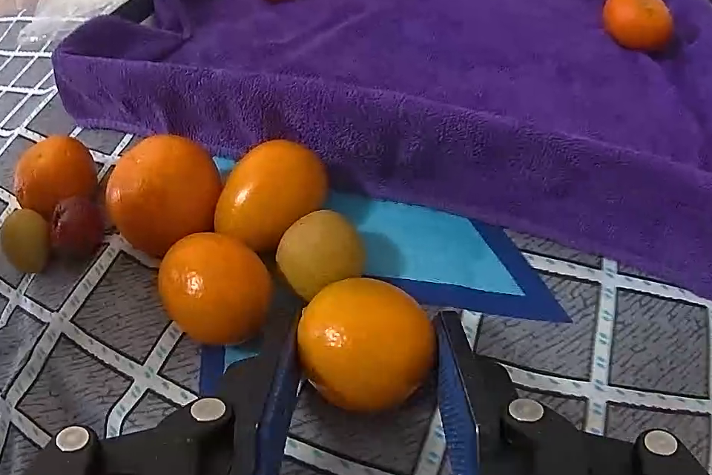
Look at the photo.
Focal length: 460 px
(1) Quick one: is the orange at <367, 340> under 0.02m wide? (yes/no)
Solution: no
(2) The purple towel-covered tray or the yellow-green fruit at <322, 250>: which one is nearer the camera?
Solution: the yellow-green fruit
